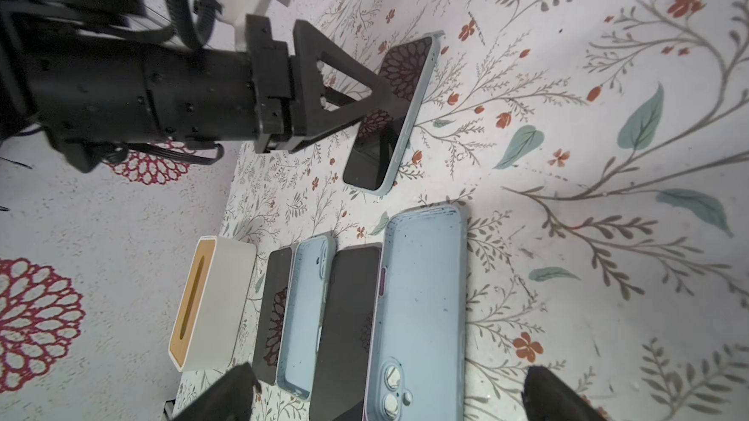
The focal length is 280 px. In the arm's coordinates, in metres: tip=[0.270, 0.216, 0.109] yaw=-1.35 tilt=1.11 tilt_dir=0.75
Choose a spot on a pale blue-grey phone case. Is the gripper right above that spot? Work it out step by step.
Pale blue-grey phone case: at (415, 383)
Where the gripper would land: (516, 375)
Offset right in the picture ≈ -0.069 m
Offset up in the picture ≈ -0.007 m
Picture right, in the arm's axes = (cos(yaw), sin(yaw)) = (cos(-1.35), sin(-1.35)) = (0.219, -0.976)
Picture up, in the arm's axes = (-sin(yaw), cos(yaw)) = (0.976, 0.219)
Move = offset right × picture right + offset up × picture up = -0.069 × (0.219, -0.976) + (-0.007) × (0.976, 0.219) = (-0.022, 0.066) m
Goal = tip + move = (0.270, 0.216) + (-0.022, 0.066) = (0.248, 0.282) m
Length of the move = √((-0.022)² + 0.066²) = 0.070 m
Lined up (within 0.02 m)? 0.070 ≥ 0.02, so no
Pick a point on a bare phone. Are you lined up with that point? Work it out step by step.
Bare phone: at (341, 366)
Where the gripper would land: (516, 375)
Offset right in the picture ≈ -0.147 m
Offset up in the picture ≈ 0.001 m
Picture right, in the arm's axes = (cos(yaw), sin(yaw)) = (cos(-1.35), sin(-1.35)) = (0.219, -0.976)
Picture up, in the arm's axes = (-sin(yaw), cos(yaw)) = (0.976, 0.219)
Move = offset right × picture right + offset up × picture up = -0.147 × (0.219, -0.976) + 0.001 × (0.976, 0.219) = (-0.031, 0.144) m
Goal = tip + move = (0.270, 0.216) + (-0.031, 0.144) = (0.239, 0.360) m
Length of the move = √((-0.031)² + 0.144²) = 0.147 m
Lined up (within 0.02 m)? 0.147 ≥ 0.02, so no
